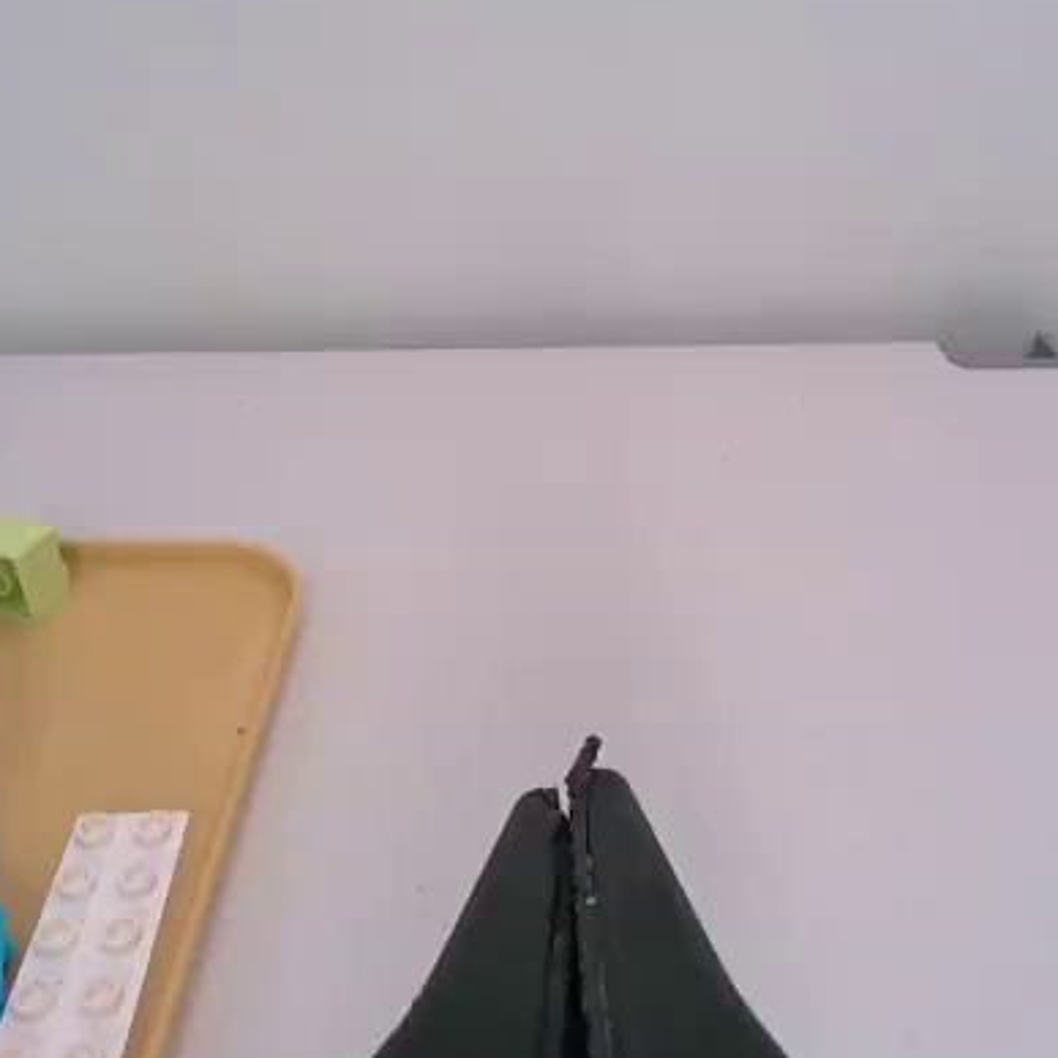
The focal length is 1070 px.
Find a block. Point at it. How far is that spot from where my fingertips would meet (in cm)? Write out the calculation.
Where the fingertips would meet: at (571, 836), depth ≈ 9.5 cm
Block: at (12, 573), depth ≈ 37.5 cm
Forward = object depth - fingertip depth = 37.5 - 9.5 = 28.0 cm
Right of the fingertips ≈ -19.7 cm
Down from the fingertips ≈ 1.0 cm
Total distance = √(forward² + right² + down²) = √(28.0² + (-19.7)² + 1.0²) = 34.3 cm
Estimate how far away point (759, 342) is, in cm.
60.1
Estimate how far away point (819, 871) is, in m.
0.30
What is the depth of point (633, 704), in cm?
35.5
